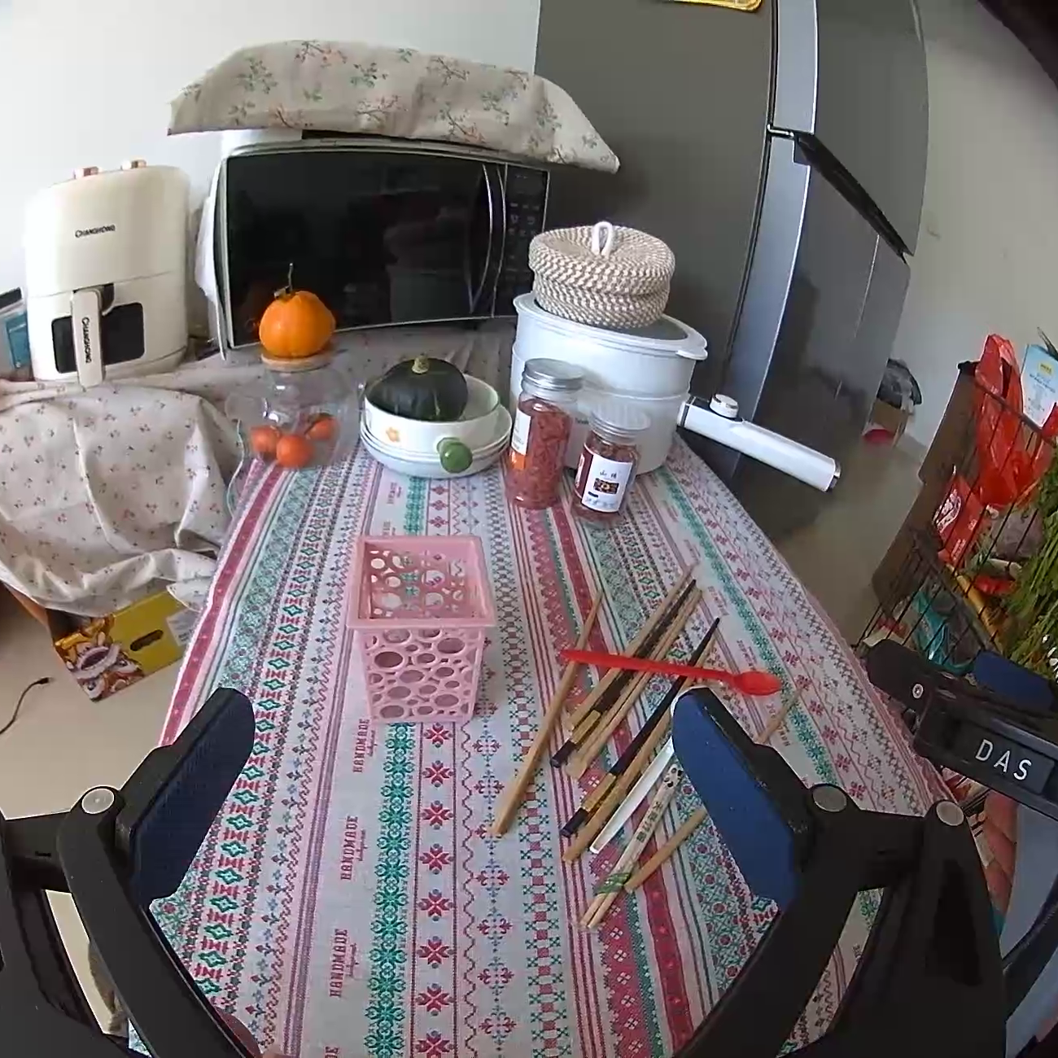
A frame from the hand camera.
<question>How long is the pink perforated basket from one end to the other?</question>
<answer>In real life, the pink perforated basket is about 11.8cm long.</answer>
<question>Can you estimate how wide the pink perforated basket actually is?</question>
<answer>The breadth of the pink perforated basket is about 7.2cm.</answer>
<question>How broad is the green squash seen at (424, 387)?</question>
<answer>The green squash seen at (424, 387) is roughly 10.0cm across.</answer>
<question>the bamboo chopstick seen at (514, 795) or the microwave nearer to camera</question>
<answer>In this photo, of the bamboo chopstick seen at (514, 795) and the microwave, the one closer to the camera is the bamboo chopstick.</answer>
